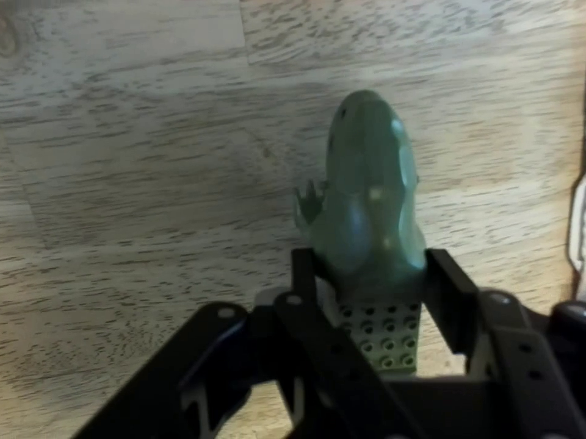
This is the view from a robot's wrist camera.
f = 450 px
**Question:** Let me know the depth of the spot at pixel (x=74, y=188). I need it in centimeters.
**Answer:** 18.5 centimeters.

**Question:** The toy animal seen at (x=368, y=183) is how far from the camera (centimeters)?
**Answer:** 14.1 centimeters.

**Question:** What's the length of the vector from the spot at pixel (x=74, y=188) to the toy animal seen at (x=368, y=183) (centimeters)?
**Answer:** 12.3 centimeters.

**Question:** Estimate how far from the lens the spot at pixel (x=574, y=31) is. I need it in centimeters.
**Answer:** 18.0 centimeters.

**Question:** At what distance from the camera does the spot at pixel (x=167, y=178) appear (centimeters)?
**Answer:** 18.7 centimeters.

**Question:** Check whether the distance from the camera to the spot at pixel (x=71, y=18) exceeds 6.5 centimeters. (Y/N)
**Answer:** Y.

